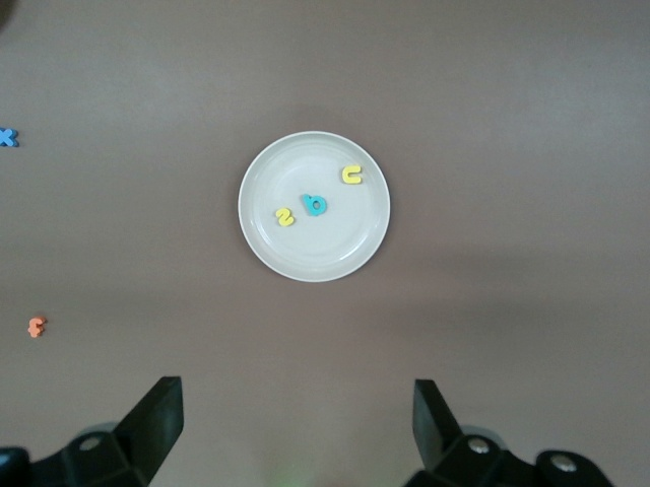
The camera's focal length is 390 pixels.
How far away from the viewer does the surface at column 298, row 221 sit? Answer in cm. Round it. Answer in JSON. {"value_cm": 54}
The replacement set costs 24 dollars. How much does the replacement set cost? 24 dollars
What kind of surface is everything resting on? Everything rests on a plain, smooth grey-brown surface.
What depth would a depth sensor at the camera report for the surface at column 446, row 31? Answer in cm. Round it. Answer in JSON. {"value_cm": 49}
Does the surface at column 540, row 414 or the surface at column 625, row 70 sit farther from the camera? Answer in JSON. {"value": "surface at column 540, row 414"}
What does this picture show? A view down past two black gripper fingers shows a round white plate holding small yellow and blue letter or number shapes, with a blue shape and an orange shape lying off to the left.
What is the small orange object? It is a small letter- or number-shaped piece.
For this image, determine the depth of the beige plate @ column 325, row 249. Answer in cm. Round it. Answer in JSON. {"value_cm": 54}
